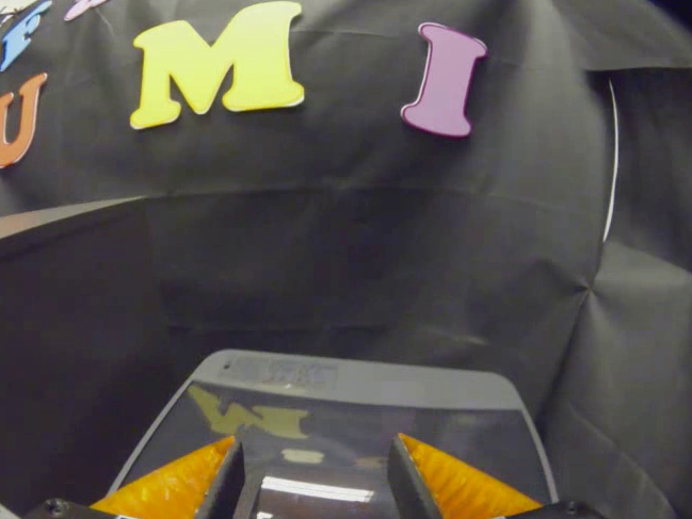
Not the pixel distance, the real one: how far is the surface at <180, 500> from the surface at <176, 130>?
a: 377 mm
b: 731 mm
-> b
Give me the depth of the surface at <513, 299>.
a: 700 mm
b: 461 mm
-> a
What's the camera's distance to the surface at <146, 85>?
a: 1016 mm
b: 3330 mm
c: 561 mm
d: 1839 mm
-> c
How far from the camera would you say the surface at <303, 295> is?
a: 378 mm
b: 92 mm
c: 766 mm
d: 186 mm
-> c
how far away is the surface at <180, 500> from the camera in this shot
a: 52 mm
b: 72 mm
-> b
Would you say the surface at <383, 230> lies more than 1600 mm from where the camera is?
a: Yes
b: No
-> b
